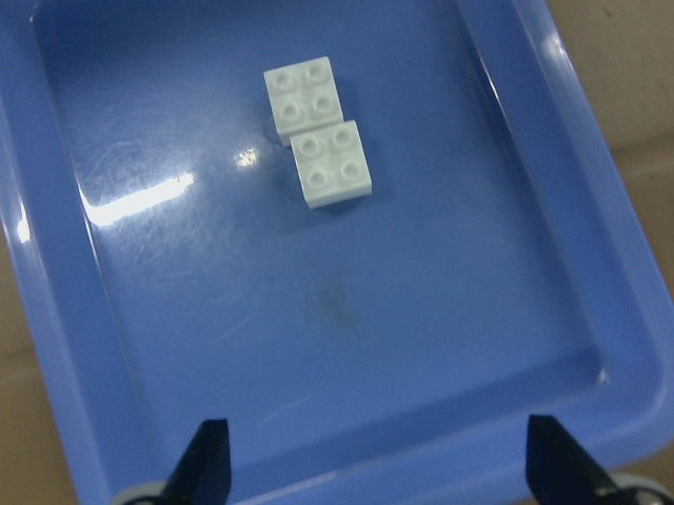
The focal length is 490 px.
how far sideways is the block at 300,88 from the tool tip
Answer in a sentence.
That's 0.031 m to the left.
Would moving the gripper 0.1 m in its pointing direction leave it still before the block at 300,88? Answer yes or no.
No
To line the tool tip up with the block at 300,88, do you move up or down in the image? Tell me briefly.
Up, in the camera frame.
